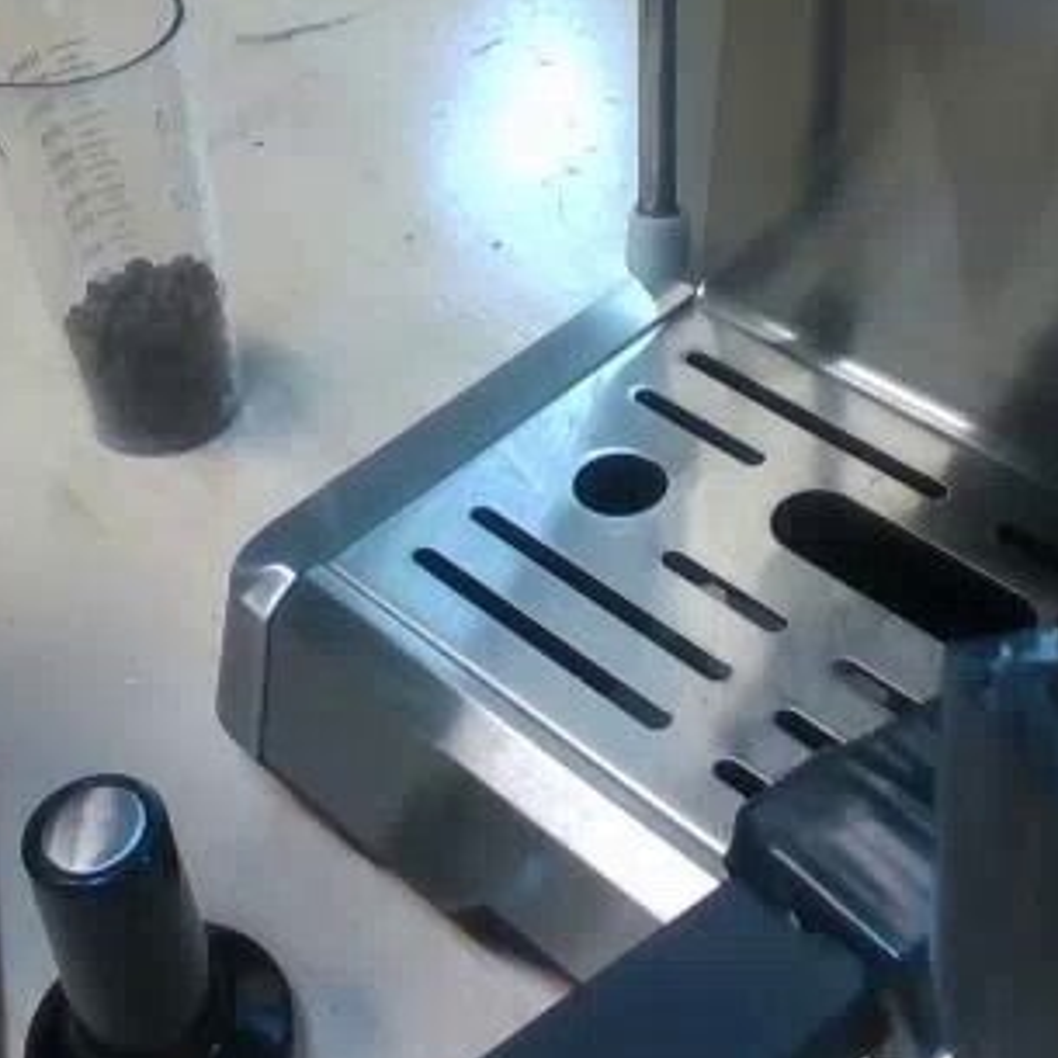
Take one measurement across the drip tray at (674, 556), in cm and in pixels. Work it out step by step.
Actual span ~ 14.3 cm
Edges: (341, 826), (897, 388)
Span in the image = sqrt((897 - 341)**2 + (826 - 388)**2) = 708 px
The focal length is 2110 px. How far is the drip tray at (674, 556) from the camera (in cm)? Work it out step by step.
Distance = focal length * actual span / span in the image = 2110 * 14.3 / 708 = 42.6 cm
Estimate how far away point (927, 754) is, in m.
0.228
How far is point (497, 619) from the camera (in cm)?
39.8
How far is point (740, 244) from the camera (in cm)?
44.7
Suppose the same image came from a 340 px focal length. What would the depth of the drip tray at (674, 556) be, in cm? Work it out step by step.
Distance = focal length * actual span / span in the image = 340 * 14.3 / 708 = 6.9 cm
